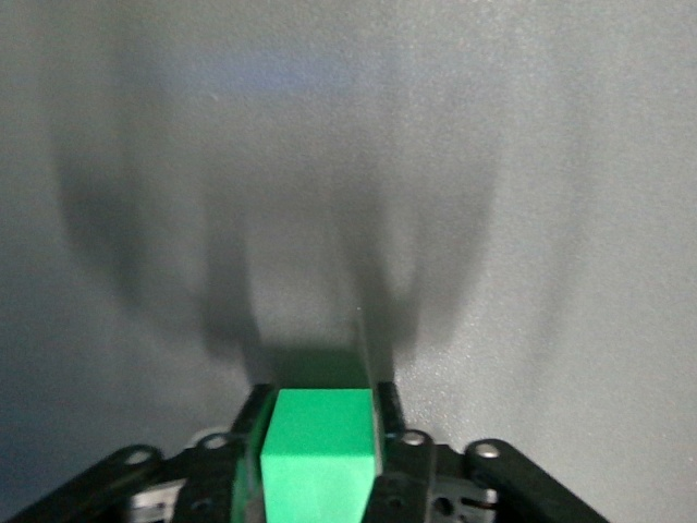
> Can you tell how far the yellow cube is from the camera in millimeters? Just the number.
Not visible.
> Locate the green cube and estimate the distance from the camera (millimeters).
(319, 445), 130mm
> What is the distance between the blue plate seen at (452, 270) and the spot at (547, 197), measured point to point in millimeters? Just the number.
Blue plate not found.
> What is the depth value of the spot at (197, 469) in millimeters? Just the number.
104
